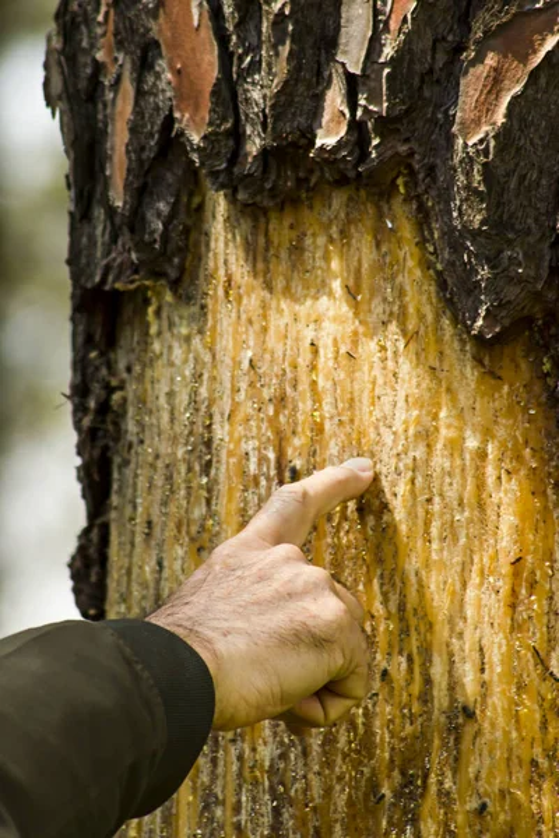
Question: Estimate the distance between the camera and the jacket cuff. Tell me briefly.
Answer: Looks like 70.5 cm.

